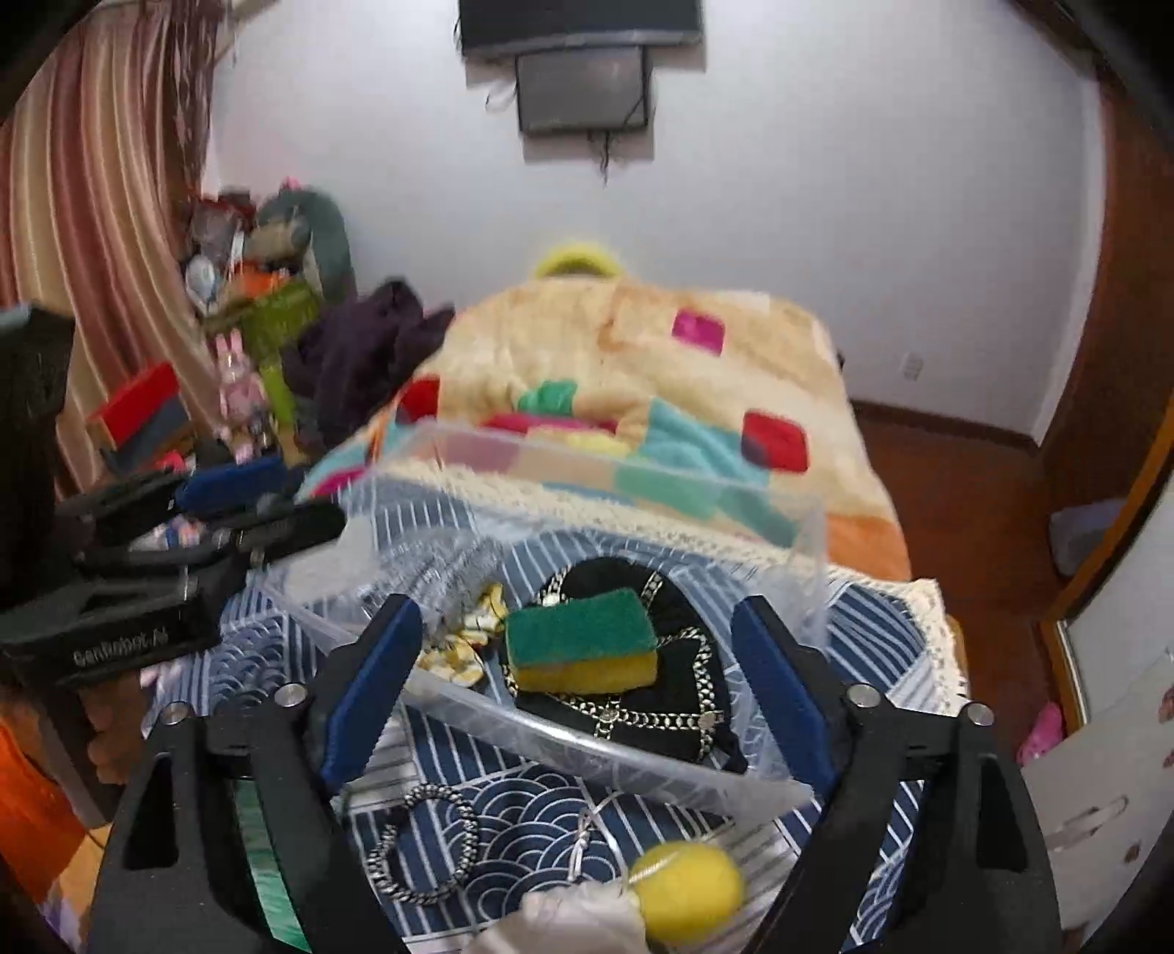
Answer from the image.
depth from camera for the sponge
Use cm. Approximately 18.6cm
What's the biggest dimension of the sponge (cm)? Approximately 6.3cm
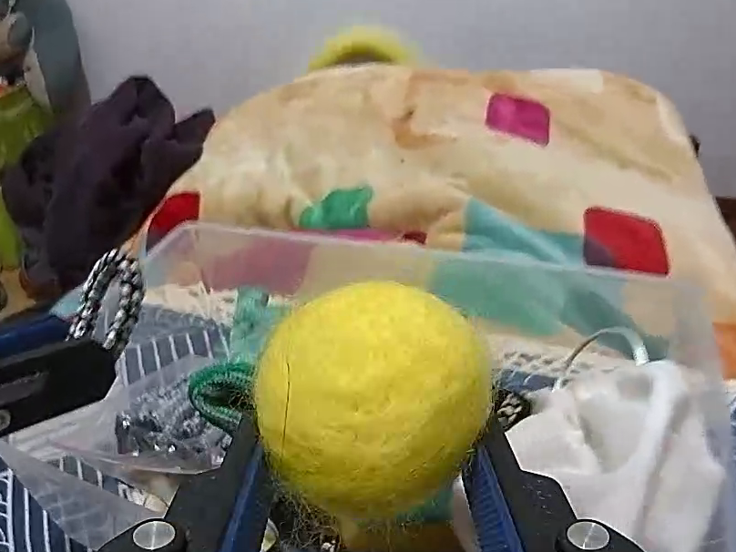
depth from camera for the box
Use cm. Approximately 22.8cm
